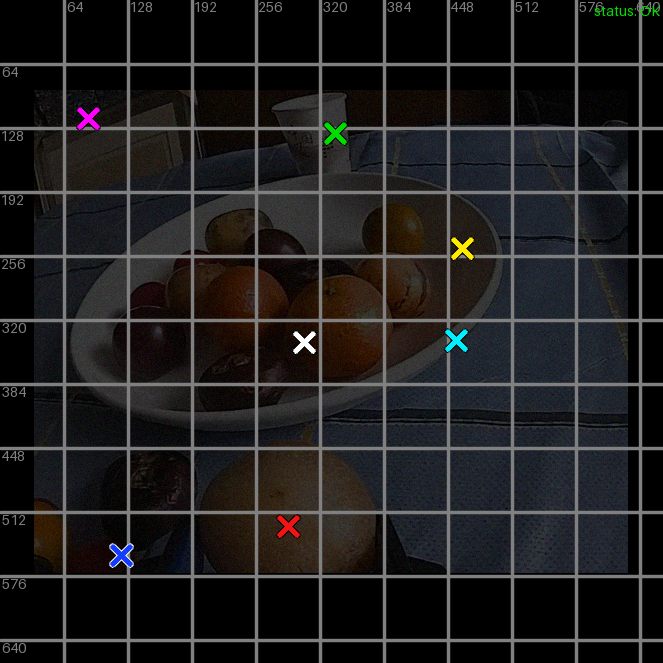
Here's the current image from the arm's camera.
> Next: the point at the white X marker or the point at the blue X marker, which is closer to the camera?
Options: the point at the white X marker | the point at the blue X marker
the point at the blue X marker
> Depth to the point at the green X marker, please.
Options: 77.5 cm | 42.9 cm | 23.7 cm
42.9 cm
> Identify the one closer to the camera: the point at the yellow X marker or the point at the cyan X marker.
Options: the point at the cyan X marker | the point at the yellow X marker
the point at the cyan X marker
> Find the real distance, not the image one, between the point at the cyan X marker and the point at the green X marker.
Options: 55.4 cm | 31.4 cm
31.4 cm
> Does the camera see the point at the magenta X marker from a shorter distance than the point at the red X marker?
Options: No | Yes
No
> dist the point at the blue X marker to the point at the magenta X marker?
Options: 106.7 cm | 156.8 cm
156.8 cm
